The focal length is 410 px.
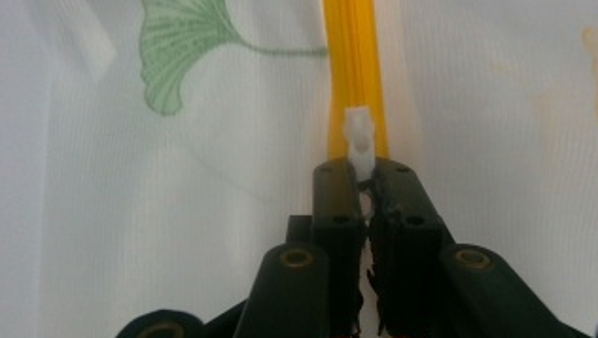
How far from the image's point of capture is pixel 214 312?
0.12 m

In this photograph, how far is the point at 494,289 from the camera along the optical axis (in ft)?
0.20

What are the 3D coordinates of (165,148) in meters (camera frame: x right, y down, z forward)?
(-0.042, -0.007, 0.132)

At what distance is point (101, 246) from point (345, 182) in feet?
0.26

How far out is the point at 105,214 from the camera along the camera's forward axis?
12.6 cm

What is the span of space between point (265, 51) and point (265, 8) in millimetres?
15

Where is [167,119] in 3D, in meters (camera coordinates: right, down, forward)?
(-0.042, -0.016, 0.134)

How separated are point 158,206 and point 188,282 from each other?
0.082 feet

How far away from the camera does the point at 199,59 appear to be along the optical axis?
139mm

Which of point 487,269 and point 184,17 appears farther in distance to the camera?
point 184,17

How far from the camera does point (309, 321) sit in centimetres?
5.7

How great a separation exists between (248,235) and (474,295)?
0.08 meters

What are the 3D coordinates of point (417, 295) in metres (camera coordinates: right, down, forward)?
(0.022, 0.024, 0.076)

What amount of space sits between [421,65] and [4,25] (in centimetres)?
13.3

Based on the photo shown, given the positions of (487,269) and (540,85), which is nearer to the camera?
(487,269)

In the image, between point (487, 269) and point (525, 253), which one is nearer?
point (487, 269)

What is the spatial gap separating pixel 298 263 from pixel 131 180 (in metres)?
0.08

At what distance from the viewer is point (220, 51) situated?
14.0 centimetres

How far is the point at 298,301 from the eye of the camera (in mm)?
61

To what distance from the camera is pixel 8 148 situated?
12.7 centimetres

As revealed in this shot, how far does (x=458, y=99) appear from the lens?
0.14 metres
